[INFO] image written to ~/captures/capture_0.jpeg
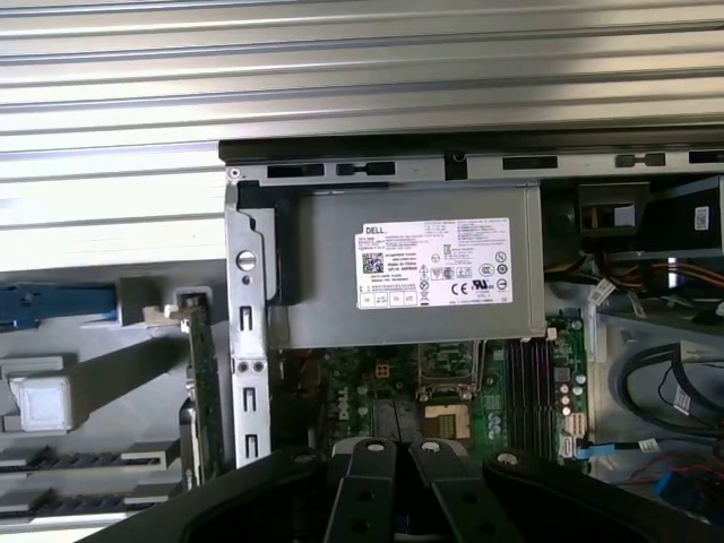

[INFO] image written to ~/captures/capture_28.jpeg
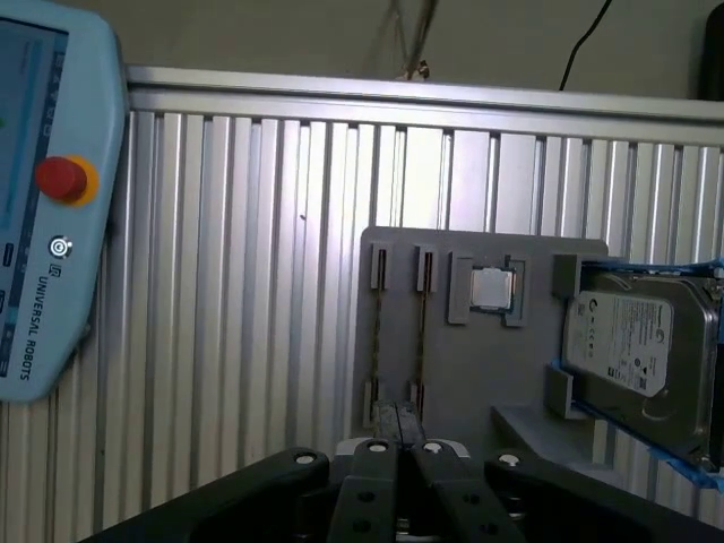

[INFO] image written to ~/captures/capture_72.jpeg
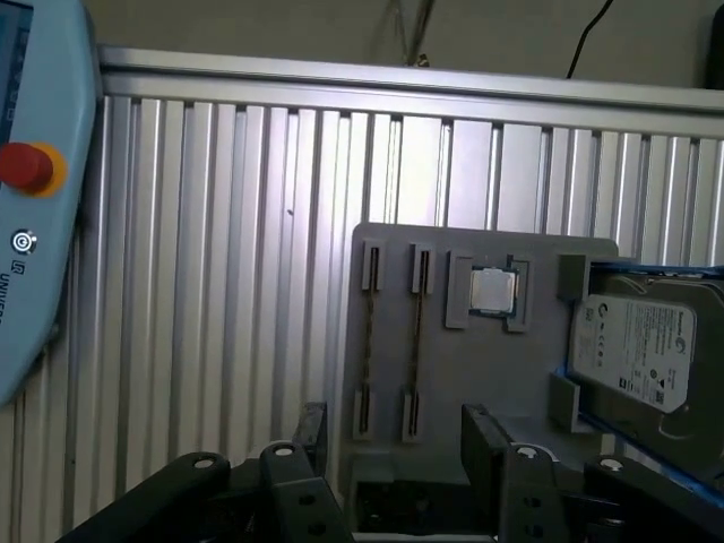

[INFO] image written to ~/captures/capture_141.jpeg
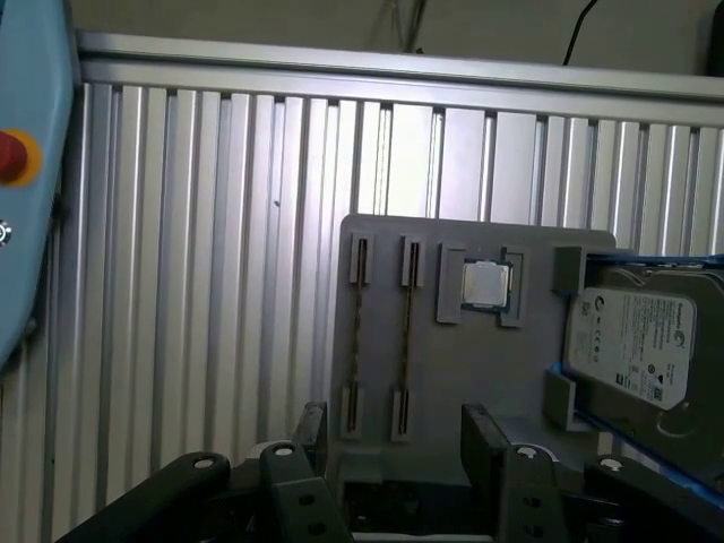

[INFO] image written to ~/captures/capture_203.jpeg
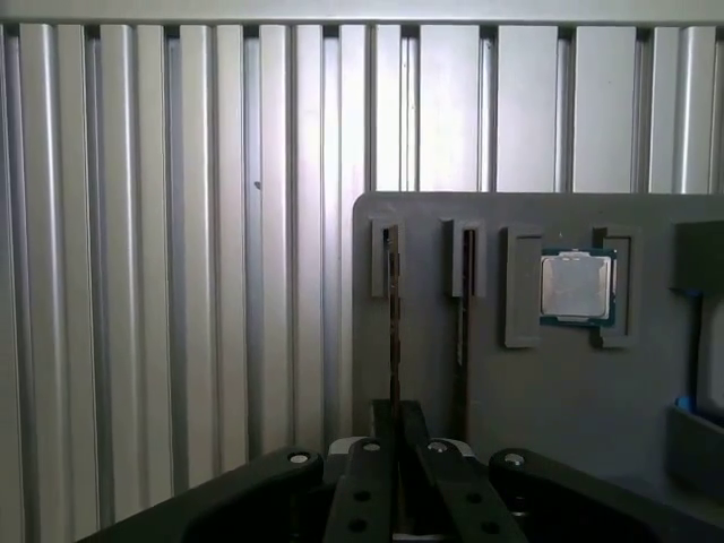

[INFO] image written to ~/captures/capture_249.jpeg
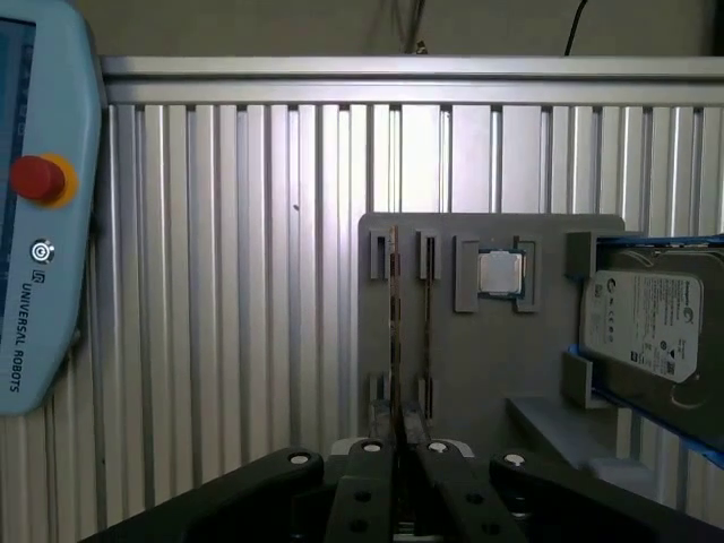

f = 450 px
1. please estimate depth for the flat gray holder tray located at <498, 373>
About 34.8 centimeters
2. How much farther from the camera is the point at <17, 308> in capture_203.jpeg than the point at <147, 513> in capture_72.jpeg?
14.7 centimeters
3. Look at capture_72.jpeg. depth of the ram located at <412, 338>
About 34.0 centimeters
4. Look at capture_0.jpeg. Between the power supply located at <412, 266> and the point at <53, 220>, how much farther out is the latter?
About 15.4 centimeters
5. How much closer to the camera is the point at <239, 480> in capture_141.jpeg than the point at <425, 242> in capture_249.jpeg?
22.2 centimeters
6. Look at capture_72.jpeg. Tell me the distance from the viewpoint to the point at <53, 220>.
About 29.9 centimeters
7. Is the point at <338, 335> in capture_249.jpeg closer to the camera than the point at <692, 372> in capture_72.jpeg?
Nope
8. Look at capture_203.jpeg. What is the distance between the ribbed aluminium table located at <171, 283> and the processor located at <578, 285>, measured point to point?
About 20.1 centimeters
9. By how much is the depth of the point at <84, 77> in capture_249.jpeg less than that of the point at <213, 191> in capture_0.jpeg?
7.2 centimeters
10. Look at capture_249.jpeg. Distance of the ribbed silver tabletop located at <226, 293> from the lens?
About 35.1 centimeters
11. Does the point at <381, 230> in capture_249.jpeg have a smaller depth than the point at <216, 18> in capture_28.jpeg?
Yep
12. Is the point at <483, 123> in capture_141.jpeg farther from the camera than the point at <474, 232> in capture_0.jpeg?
Yep
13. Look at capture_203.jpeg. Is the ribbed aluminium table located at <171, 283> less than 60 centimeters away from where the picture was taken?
Yep
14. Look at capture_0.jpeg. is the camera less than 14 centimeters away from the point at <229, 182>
Nope
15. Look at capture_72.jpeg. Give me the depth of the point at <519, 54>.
About 88.0 centimeters
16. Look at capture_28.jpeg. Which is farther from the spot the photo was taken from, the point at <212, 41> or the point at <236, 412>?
The point at <212, 41>
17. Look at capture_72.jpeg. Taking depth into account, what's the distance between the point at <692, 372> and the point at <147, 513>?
About 25.1 centimeters
